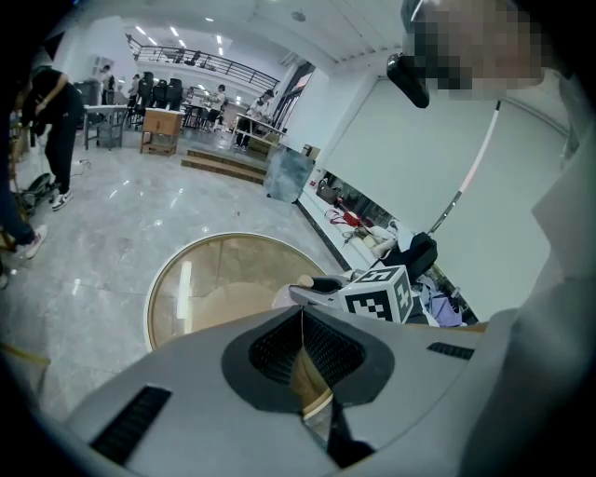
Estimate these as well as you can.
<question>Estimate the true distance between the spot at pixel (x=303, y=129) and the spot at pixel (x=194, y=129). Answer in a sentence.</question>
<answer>distance from the spot at pixel (x=303, y=129) to the spot at pixel (x=194, y=129) is roughly 3.52 m</answer>
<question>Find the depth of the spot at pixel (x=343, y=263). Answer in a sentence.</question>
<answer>The camera is separated from the spot at pixel (x=343, y=263) by 1.51 m.</answer>
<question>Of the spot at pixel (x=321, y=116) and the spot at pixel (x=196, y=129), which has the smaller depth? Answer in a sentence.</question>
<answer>Of the spot at pixel (x=196, y=129) and the spot at pixel (x=321, y=116), the one nearer the lens is the spot at pixel (x=321, y=116).</answer>
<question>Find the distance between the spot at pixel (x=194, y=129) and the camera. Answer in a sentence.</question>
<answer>Seen from the camera, the spot at pixel (x=194, y=129) lies at a depth of 3.06 m.</answer>
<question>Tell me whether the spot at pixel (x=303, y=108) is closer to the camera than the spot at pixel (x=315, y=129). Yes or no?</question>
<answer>No.</answer>
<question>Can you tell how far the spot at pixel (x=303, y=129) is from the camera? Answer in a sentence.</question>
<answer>The z-distance from the camera to the spot at pixel (x=303, y=129) is 2.43 m.</answer>
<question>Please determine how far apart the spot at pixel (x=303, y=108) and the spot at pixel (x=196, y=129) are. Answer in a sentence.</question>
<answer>A string stretched from the spot at pixel (x=303, y=108) to the spot at pixel (x=196, y=129) would measure 3.24 m.</answer>
